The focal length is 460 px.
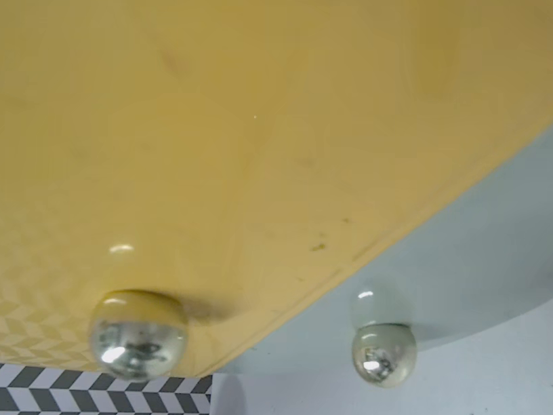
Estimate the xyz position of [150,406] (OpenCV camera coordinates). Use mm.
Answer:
(-165, 247, 586)

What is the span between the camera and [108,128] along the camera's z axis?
0.058 metres

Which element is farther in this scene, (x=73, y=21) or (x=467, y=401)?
(x=467, y=401)

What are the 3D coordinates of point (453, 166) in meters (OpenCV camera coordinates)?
(0.024, -0.005, 0.060)

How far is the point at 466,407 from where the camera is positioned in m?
0.168

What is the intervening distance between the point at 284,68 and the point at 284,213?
2.1 cm

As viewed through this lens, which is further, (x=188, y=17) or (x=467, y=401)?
(x=467, y=401)

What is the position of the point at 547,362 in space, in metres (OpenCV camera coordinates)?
(0.094, 0.049, 0.142)

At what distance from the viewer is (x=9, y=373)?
0.531 metres

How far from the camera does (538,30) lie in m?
0.049

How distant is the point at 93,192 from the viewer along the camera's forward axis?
0.065 metres

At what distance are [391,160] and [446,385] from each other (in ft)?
0.506

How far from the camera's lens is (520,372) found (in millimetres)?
151

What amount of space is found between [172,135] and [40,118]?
0.048 feet

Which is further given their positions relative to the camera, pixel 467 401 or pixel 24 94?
pixel 467 401

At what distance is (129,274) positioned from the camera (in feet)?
0.281

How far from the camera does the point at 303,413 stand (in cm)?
27.8

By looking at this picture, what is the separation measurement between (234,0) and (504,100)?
0.103 feet

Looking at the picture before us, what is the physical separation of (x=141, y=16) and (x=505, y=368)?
0.163 metres

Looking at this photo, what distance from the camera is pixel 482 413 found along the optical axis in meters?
0.161
